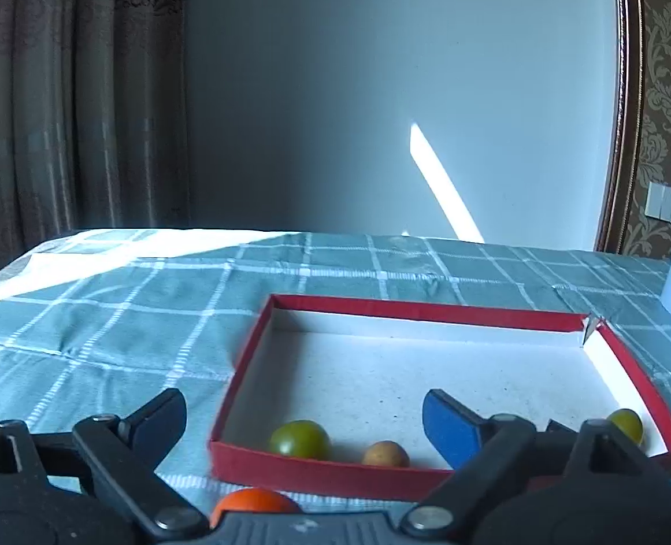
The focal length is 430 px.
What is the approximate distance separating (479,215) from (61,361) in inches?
41.75

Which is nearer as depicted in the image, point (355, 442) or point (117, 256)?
point (355, 442)

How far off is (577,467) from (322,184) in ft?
3.879

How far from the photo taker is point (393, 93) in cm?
108.0

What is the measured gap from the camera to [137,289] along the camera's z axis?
1.443 ft

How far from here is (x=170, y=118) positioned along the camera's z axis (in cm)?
118.7

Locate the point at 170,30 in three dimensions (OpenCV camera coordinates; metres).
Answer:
(-0.482, -0.741, 1.088)

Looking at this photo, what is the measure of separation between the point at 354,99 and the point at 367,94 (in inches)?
1.54

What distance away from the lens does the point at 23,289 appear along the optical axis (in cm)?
41.9

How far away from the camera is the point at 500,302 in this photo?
0.473m

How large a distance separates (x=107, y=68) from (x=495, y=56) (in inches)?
37.86

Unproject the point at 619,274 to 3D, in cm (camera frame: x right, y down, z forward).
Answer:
(47.4, -0.2, 60.6)

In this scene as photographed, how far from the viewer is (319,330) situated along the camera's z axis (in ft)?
1.252

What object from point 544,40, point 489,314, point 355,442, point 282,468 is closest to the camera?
point 282,468

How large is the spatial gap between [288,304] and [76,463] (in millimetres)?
299

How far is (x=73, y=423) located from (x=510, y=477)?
28.4 centimetres

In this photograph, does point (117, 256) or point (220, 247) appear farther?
point (220, 247)

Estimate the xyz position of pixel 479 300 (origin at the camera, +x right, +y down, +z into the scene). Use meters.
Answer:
(0.165, 0.030, 0.473)

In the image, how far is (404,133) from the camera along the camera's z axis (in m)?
1.110

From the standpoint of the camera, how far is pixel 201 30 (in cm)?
112.0

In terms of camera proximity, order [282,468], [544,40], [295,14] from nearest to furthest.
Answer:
1. [282,468]
2. [544,40]
3. [295,14]

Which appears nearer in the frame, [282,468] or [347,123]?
[282,468]

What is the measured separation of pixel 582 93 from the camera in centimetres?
93.2
